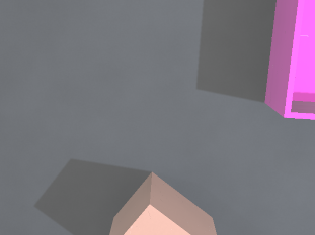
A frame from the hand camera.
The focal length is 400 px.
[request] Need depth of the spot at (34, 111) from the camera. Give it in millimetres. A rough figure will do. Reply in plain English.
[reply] Looks like 237 millimeters.
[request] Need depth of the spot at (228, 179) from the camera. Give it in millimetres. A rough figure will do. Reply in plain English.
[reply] Looks like 245 millimeters.
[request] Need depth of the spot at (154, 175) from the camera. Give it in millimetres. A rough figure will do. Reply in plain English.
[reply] Looks like 243 millimeters.
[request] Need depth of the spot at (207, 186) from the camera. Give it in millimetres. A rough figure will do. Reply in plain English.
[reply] Looks like 246 millimeters.
